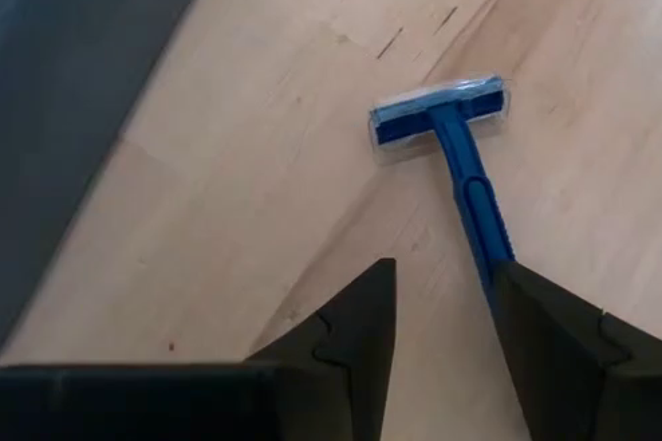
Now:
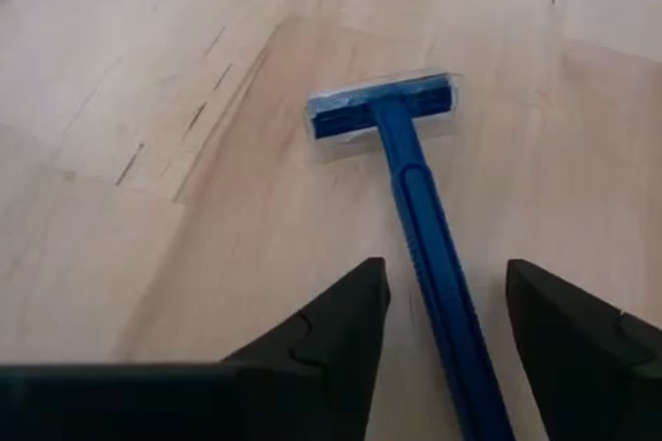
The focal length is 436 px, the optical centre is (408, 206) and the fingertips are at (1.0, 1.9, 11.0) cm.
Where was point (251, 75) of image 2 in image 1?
out of view
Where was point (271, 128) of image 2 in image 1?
[511, 42]
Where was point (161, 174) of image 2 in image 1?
[413, 59]
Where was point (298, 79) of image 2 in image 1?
[538, 7]
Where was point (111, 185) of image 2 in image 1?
[373, 58]
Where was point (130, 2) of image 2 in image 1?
out of view
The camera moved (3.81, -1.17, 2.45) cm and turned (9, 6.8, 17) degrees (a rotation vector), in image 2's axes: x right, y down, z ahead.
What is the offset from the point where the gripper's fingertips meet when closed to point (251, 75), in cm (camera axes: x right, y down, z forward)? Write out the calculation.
Same point in image 1: out of view, so can't triangulate
Depth ≈ 11.9 cm
Right of the camera = (x - centre x) · depth / focal length = (251 - 408) · 11.9 / 436 = -4.3 cm
Down from the camera = (y - centre y) · depth / focal length = (75 - 206) · 11.9 / 436 = -3.6 cm
From the fingertips = (right, down, depth) - fingertips = (-4.3, -3.6, 11.9) - (1.0, 1.9, 11.0) = (-5.3, -5.5, 0.9) cm
Would the fingertips close on that exact spot? no
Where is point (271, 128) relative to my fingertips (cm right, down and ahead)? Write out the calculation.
Same point in image 1: (511, 42)
Lens distortion: small
Corrected for the turn = (511, 42) rotated by (-9, -6.8, -17) degrees = (416, 103)
Disparity in x = 416 - 271 = 145 px
Pixels from centre = 416 - 408 = 8 px
Depth = (focal length · move right - pixels from centre · move ahead) / disparity = (436 · 3.81 - 8 · 2.45) / 145 = (1661.16 - 19.6) / 145 = 1641.56 / 145 = 11.3 cm
Right of the camera = (x - centre x) · depth / focal length = (271 - 408) · 11.3 / 436 = -3.6 cm
Down from the camera = (y - centre y) · depth / focal length = (128 - 206) · 11.3 / 436 = -2.0 cm
From the fingertips = (right, down, depth) - fingertips = (-3.6, -2.0, 11.3) - (1.0, 1.9, 11.0) = (-4.6, -3.9, 0.3) cm
Would the fingertips close on that exact spot? no
